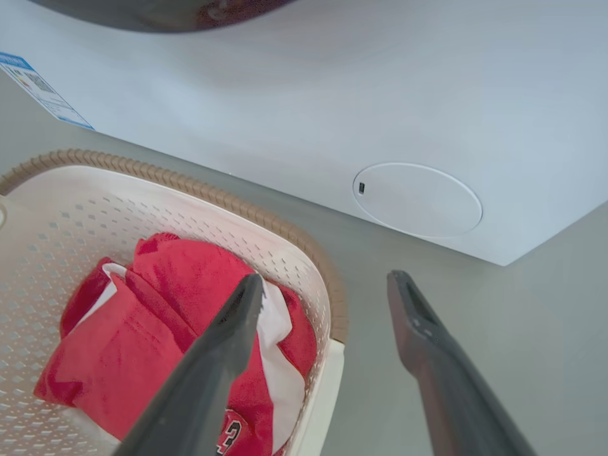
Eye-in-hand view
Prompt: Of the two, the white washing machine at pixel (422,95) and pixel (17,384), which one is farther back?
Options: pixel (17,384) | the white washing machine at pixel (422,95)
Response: pixel (17,384)

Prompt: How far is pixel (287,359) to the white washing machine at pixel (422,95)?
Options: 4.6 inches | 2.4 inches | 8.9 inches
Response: 8.9 inches

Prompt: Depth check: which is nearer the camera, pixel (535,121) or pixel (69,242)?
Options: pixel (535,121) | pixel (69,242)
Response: pixel (535,121)

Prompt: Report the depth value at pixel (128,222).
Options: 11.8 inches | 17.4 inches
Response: 11.8 inches

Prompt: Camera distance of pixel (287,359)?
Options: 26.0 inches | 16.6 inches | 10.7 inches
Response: 10.7 inches

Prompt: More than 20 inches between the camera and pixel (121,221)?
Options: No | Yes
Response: No

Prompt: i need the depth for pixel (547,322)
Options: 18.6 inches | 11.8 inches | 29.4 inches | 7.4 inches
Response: 11.8 inches

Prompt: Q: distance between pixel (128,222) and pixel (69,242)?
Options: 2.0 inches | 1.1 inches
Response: 2.0 inches

